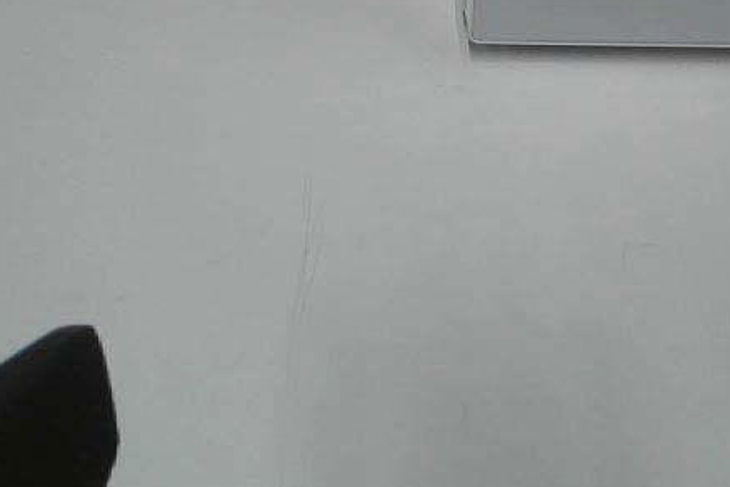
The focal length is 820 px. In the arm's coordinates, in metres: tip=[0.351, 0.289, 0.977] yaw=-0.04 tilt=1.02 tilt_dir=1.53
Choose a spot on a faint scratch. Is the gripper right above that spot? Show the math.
Faint scratch: pixel (304, 256)
Where the gripper would land: below the image
Gap right in the image ~ -0.070 m
Gap up in the image ~ 0.190 m
Image right, in the arm's axes = (cos(yaw), sin(yaw)) = (cos(-0.04), sin(-0.04)) = (0.999, -0.040)
Image up, in the arm's axes = (-sin(yaw), cos(yaw)) = (0.040, 0.999)
Move = gap right * image right + gap up * image up = -0.070 * (0.999, -0.040) + 0.190 * (0.040, 0.999) = (-0.062, 0.193) m
Goal = tip + move = (0.351, 0.289) + (-0.062, 0.193) = (0.289, 0.482) m
Distance to move = sqrt((-0.062)**2 + 0.193**2) = 0.203 m
Lined up (within 0.02 m)? 0.203 >= 0.02, so no
